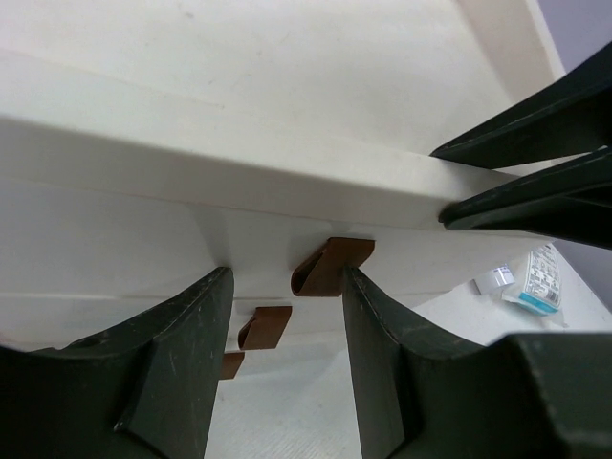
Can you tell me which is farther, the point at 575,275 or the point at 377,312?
the point at 575,275

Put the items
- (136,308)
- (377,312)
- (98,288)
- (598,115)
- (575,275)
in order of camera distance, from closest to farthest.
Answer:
(377,312)
(598,115)
(98,288)
(136,308)
(575,275)

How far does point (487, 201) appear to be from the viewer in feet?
0.392

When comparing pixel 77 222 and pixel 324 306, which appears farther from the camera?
pixel 324 306

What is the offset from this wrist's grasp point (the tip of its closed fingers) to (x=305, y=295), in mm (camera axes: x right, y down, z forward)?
(8, 12, 23)

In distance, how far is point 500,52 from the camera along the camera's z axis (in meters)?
0.205

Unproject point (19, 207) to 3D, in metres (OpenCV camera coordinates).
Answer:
(-0.074, -0.007, 0.099)

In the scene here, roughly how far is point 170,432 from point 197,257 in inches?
2.75

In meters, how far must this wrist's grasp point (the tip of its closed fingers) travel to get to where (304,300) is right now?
0.061

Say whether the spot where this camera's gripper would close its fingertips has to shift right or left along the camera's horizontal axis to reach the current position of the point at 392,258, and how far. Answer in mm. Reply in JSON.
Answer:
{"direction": "right", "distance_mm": 48}

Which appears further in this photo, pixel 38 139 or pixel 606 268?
pixel 606 268

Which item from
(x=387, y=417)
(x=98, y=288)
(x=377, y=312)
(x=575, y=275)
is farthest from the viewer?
(x=575, y=275)

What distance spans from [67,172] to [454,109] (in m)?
0.164

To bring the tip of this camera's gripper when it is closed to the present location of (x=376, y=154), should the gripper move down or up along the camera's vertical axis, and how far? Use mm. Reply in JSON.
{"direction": "up", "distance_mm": 41}

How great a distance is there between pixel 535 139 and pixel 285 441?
282 mm

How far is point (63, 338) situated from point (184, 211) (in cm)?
14.2

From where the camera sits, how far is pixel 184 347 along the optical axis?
91 mm

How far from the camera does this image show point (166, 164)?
0.307 feet

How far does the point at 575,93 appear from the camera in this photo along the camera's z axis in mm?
109

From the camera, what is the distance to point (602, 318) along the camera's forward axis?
0.605 m

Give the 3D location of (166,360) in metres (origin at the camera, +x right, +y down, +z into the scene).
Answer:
(-0.028, 0.027, 0.079)

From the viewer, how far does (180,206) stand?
11.0cm

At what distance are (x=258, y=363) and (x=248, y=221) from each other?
231 mm

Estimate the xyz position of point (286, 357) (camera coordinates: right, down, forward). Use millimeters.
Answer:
(-11, 111, 337)

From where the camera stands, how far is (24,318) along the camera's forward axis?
169 mm

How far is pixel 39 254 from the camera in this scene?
0.122 metres

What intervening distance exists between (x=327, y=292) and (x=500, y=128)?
95mm
